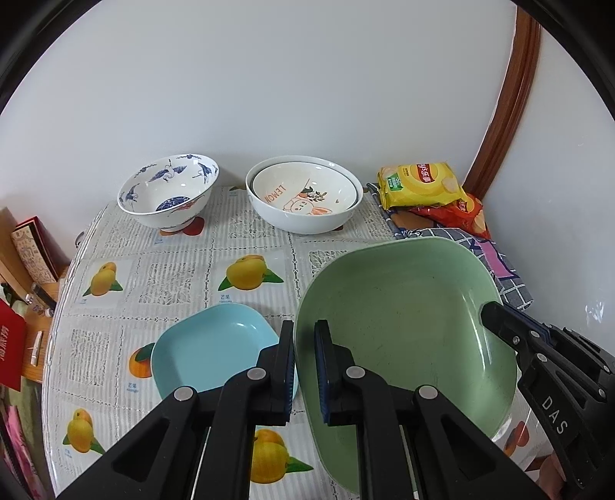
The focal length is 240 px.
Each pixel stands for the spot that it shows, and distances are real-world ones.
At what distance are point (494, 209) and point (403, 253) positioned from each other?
0.628 metres

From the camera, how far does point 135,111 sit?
285 mm

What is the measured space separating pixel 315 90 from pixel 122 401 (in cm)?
56.3

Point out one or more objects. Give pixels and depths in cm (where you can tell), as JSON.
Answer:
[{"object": "blue plate", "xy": [215, 346], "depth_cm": 24.5}, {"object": "green plate", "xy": [404, 308], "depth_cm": 14.3}, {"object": "checked cloth", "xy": [511, 277]}, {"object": "worktop", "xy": [173, 269], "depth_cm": 31.1}]

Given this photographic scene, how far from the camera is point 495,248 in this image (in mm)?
389

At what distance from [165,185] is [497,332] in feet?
1.694

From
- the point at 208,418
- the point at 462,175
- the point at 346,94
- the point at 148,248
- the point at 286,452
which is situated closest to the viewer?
the point at 208,418

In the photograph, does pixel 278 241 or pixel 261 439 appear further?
pixel 278 241

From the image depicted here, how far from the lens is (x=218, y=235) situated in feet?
1.190

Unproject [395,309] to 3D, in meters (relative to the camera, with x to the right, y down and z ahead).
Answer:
(0.059, 0.027, 0.142)

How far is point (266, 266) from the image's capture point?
0.330m

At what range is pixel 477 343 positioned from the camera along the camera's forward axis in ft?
0.438

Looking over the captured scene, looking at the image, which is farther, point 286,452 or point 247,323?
point 247,323

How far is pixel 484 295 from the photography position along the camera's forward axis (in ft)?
0.429

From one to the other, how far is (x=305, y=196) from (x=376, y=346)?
356 mm

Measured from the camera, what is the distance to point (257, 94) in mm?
335

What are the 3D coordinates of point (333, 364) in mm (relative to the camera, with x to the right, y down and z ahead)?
(11, 36, 83)

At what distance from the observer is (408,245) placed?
140 mm
